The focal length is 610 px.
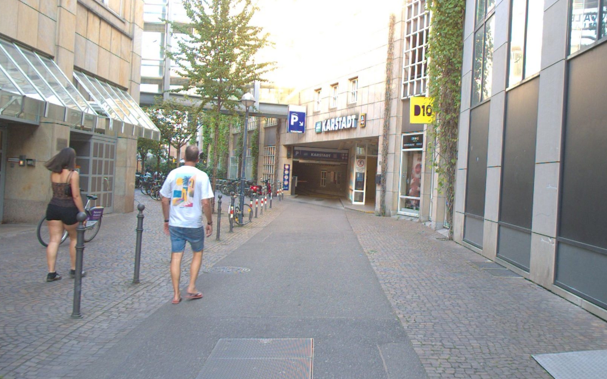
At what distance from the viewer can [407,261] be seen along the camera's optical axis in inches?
439

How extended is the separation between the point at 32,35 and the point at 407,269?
9.61 metres

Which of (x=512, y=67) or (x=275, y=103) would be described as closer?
(x=512, y=67)

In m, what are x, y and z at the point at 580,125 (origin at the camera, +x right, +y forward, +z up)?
(3.64, 7.80, 0.80)

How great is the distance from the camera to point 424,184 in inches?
861

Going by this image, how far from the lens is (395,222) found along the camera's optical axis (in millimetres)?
21324

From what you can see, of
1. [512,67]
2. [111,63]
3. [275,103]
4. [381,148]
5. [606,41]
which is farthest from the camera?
[275,103]

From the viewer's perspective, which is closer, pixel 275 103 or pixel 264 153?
pixel 275 103

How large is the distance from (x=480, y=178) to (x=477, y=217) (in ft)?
2.71

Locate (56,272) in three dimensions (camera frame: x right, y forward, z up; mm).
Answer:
(-3280, 8252, -1053)

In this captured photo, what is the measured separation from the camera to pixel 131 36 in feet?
65.0

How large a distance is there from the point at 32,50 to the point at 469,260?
407 inches

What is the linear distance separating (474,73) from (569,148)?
8140 millimetres

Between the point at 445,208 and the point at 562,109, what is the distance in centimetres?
1062

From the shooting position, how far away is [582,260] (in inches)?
298

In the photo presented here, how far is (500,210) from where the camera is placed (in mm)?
11248

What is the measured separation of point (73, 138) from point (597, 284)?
15.2 meters

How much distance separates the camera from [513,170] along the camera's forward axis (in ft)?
34.9

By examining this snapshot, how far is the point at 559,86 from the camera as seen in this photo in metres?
8.52

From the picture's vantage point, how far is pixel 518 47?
10.8m

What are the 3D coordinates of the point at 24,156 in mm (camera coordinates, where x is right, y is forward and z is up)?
(-6718, 14941, 758)

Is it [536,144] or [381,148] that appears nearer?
[536,144]

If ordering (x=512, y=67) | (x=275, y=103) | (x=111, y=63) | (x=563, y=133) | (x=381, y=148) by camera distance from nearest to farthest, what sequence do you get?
1. (x=563, y=133)
2. (x=512, y=67)
3. (x=111, y=63)
4. (x=381, y=148)
5. (x=275, y=103)
